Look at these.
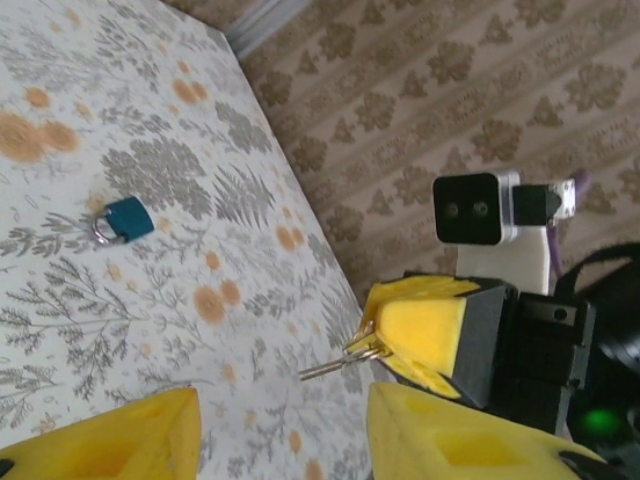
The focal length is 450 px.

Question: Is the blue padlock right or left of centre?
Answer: left

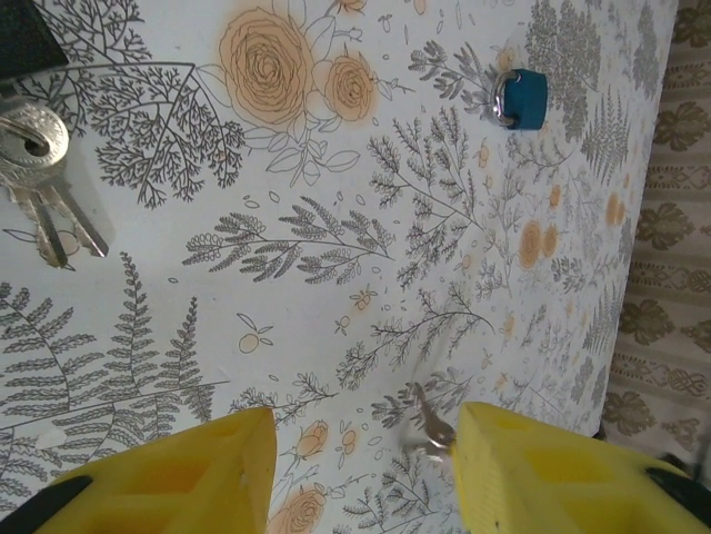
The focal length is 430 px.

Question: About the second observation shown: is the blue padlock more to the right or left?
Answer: right

